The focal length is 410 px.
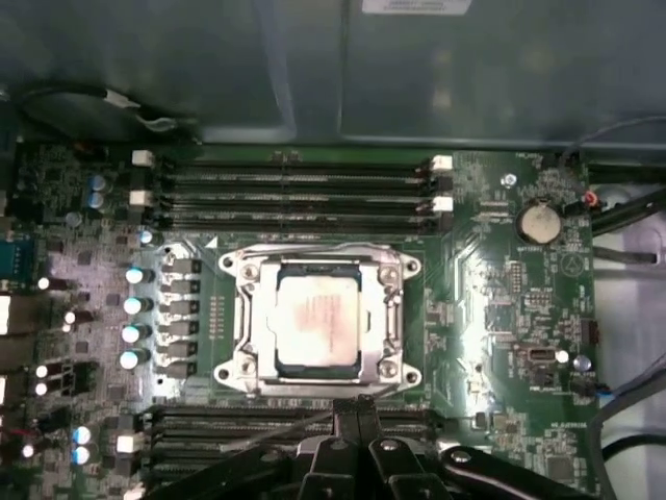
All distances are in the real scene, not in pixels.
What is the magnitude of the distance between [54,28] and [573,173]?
23.7 cm

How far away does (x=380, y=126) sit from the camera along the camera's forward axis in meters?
0.199

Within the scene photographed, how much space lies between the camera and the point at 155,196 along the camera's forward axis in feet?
0.669

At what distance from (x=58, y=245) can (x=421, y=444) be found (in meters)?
0.208

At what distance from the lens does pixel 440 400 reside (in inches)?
8.13

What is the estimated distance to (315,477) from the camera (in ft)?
0.296

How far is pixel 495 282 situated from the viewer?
0.698ft

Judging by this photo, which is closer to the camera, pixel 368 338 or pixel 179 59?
pixel 179 59

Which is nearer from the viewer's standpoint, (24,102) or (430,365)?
(24,102)

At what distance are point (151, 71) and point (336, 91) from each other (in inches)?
2.81

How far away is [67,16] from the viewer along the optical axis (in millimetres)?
125

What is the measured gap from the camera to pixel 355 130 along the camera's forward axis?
8.01 inches

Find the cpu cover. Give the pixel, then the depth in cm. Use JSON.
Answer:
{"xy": [390, 318], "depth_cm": 20.4}

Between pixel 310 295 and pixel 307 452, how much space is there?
0.099 m

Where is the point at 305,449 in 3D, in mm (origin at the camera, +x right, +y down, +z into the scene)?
(-7, 53, 112)

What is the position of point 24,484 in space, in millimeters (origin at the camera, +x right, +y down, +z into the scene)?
(-150, 113, 200)

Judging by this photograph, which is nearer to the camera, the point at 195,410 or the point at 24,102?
the point at 24,102

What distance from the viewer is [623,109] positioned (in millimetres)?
175
